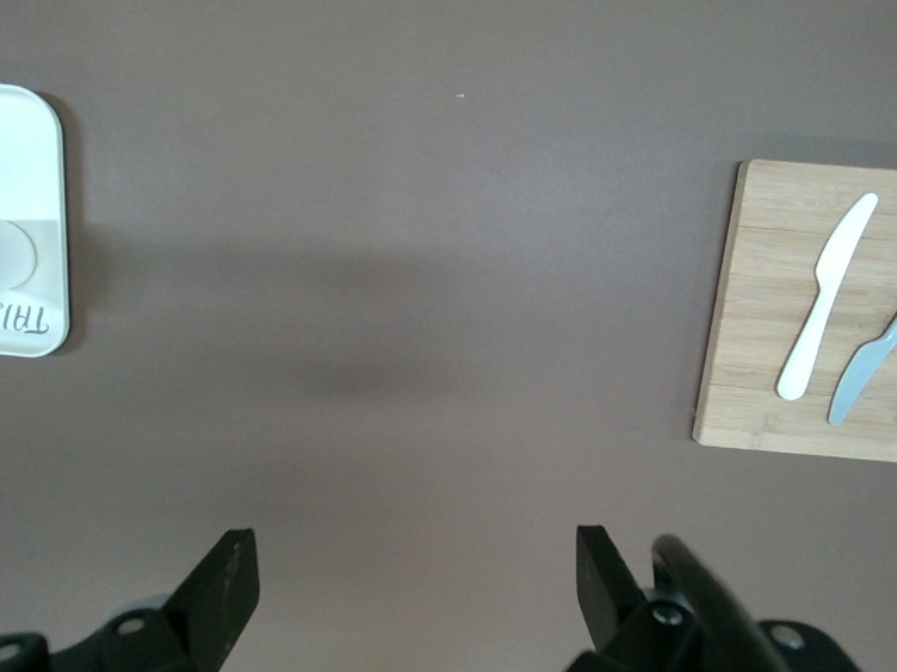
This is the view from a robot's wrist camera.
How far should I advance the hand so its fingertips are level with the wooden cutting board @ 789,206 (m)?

0.276 m.

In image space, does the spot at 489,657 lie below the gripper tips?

Yes.

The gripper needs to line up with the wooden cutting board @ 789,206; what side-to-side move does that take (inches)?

Something like 11.1 in right.

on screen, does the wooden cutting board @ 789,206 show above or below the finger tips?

The wooden cutting board @ 789,206 appears above the finger tips in the 2D image.

